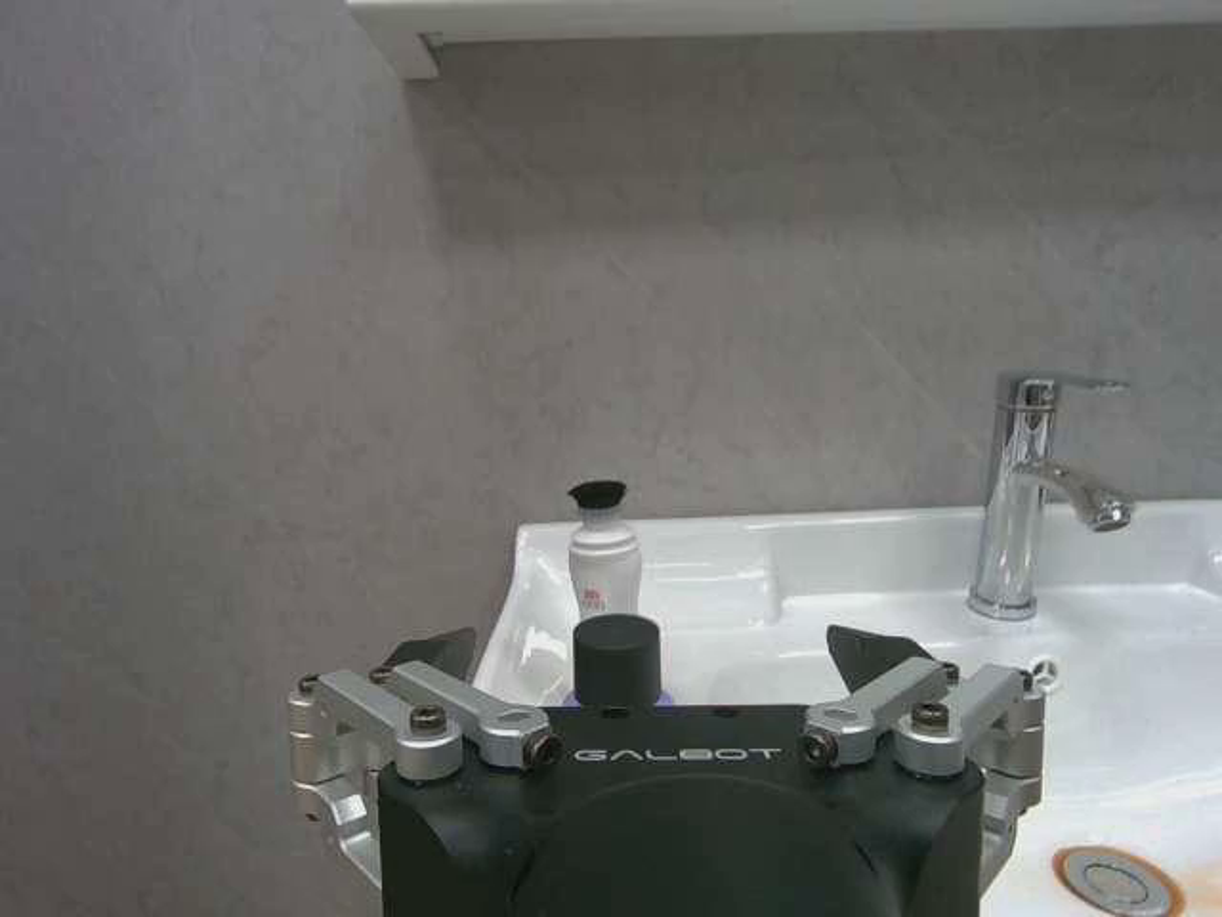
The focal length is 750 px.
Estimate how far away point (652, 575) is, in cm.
61.0
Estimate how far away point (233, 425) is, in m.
0.630
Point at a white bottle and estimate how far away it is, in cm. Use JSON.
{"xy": [604, 553], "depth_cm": 40.9}
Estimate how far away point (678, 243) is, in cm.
60.7
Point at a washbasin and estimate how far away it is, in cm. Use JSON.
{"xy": [745, 593], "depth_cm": 60.3}
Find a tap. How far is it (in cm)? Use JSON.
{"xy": [1024, 472], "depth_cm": 54.6}
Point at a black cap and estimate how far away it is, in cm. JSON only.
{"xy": [617, 654], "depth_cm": 27.0}
